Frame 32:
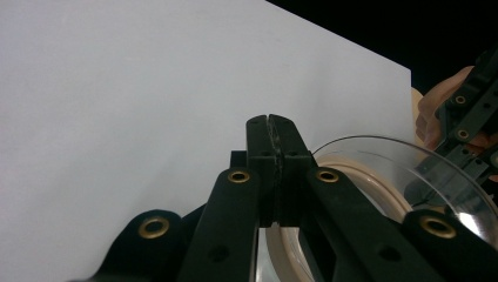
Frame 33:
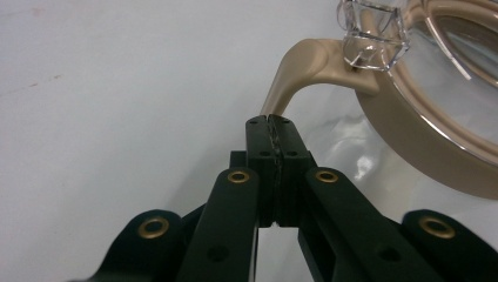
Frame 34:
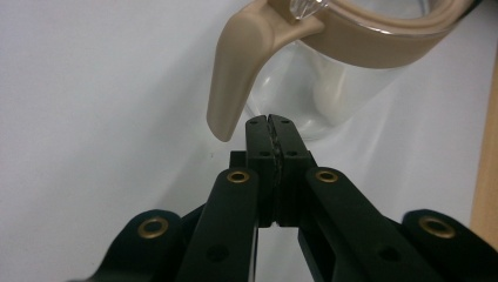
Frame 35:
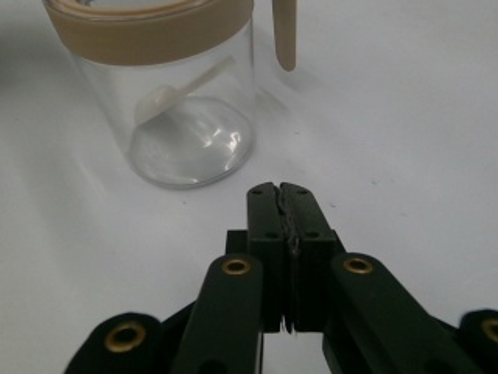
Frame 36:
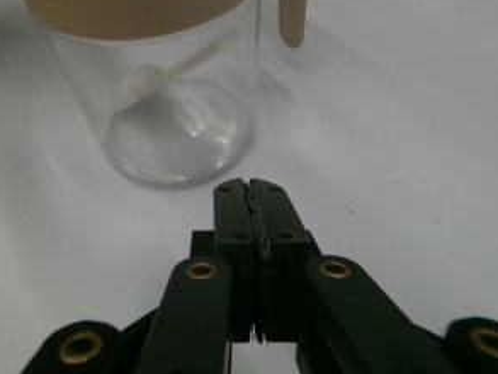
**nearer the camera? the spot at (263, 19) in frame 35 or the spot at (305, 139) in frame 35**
The spot at (305, 139) in frame 35

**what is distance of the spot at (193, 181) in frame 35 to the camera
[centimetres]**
18.1 centimetres

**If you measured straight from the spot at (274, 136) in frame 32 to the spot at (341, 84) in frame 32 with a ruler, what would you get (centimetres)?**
29.9 centimetres

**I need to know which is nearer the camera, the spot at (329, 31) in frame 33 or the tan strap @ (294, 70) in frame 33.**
The tan strap @ (294, 70) in frame 33

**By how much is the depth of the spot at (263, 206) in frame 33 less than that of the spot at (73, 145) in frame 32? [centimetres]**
10.9 centimetres

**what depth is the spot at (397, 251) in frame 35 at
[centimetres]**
15.6 centimetres

